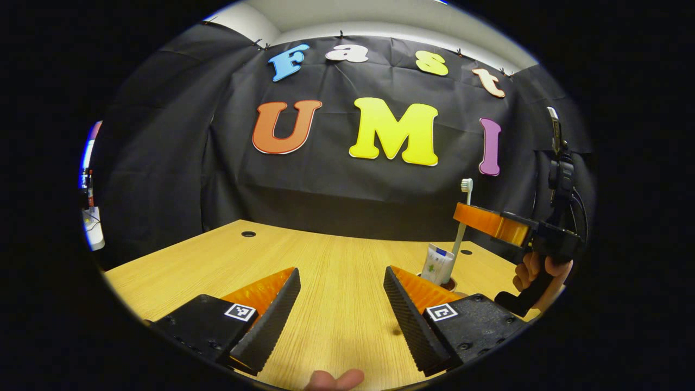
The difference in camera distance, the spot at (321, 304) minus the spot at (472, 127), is -301 millimeters.
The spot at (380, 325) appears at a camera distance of 191 millimeters.
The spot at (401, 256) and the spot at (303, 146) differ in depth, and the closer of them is the spot at (401, 256).
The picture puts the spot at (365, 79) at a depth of 556 millimeters.
